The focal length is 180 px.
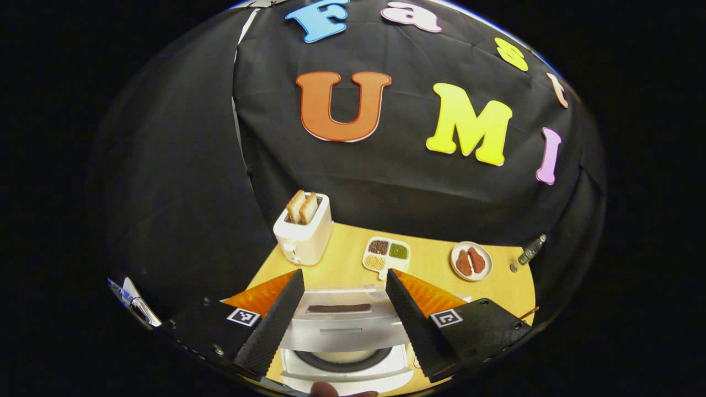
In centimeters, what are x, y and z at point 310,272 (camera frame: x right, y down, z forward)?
(-12.2, 24.0, 46.2)

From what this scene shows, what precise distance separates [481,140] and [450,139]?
12.3 centimetres

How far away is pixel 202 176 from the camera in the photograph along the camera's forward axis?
0.451 m

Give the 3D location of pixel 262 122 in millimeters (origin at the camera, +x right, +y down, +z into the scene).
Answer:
(-331, -325, 534)

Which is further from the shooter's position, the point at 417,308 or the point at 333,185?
the point at 333,185

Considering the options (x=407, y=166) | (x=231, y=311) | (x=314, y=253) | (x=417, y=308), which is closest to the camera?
(x=231, y=311)

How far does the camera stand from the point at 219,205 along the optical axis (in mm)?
547

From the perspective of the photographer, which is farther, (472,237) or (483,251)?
(472,237)

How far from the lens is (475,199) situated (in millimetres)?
582

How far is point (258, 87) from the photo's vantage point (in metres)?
0.444

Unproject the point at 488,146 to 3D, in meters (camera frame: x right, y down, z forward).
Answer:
(0.488, -0.215, 0.461)

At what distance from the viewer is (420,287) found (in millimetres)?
112

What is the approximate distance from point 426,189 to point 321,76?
0.578 m

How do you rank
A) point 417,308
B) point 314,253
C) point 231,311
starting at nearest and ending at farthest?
1. point 231,311
2. point 417,308
3. point 314,253

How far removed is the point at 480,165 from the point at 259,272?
85.7cm

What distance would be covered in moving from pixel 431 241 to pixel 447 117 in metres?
0.492

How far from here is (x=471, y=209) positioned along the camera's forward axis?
61.0cm

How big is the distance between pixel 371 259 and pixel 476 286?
1.206 ft

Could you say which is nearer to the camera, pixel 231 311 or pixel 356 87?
pixel 231 311

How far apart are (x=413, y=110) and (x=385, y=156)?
205mm

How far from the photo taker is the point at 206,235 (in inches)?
19.92

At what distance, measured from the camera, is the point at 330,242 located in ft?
1.853

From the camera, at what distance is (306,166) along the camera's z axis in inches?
25.09
